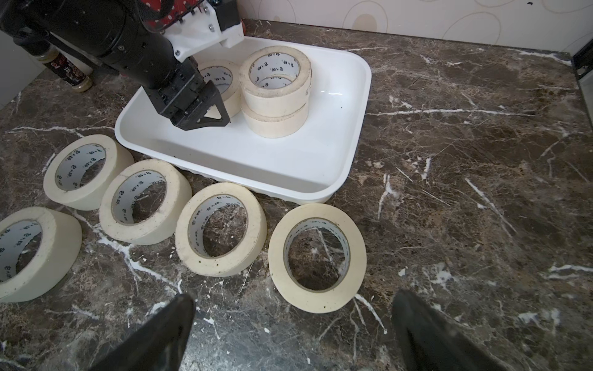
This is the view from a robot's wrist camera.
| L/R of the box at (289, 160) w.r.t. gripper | left |
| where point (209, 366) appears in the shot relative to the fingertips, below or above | below |
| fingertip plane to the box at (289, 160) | 25.8 cm |
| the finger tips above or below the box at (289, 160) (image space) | below |
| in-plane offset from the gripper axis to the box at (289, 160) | left by 1.3 cm, then down by 3.2 cm |
